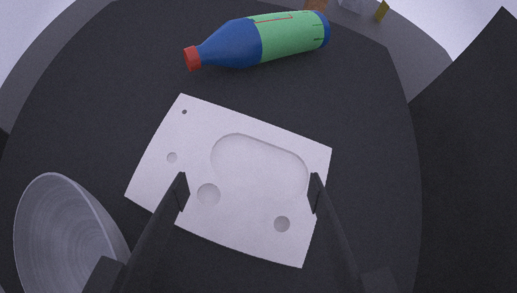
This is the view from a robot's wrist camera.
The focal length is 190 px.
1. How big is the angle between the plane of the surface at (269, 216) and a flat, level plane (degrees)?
0
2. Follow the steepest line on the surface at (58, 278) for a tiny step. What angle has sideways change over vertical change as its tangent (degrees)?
36
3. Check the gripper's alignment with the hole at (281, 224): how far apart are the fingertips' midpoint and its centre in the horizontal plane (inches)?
1.8
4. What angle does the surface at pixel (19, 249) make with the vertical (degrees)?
6
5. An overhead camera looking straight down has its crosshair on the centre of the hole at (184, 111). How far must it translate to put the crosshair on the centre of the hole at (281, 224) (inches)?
6.0
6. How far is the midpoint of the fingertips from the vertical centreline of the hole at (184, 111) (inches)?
4.2
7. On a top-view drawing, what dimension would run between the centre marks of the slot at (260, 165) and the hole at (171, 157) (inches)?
3.4
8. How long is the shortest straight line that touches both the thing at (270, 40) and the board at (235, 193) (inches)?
1.1
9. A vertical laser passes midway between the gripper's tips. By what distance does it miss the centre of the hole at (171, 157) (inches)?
3.1
